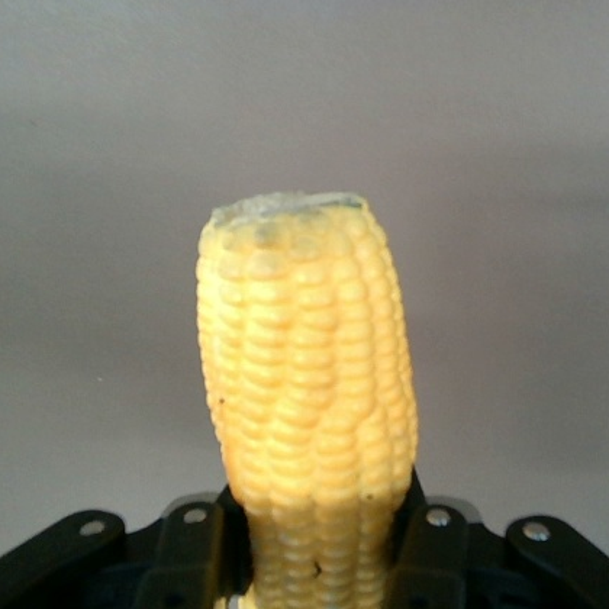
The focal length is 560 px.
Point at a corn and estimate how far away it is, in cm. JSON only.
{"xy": [302, 332], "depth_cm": 10.2}
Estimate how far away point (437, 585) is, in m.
0.088
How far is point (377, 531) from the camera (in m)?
0.116
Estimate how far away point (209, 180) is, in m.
0.284
